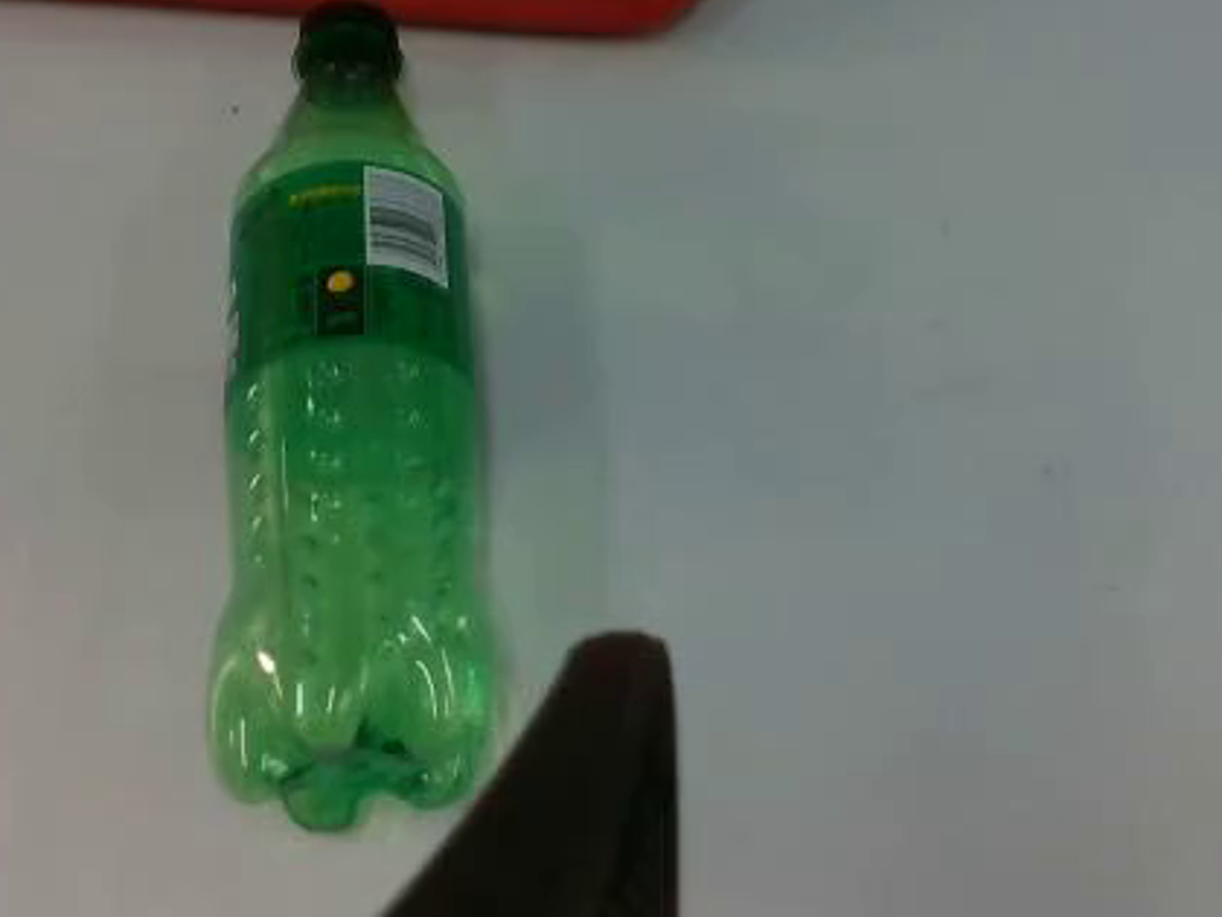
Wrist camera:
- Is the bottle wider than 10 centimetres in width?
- no
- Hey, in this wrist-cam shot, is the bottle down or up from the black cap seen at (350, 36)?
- down
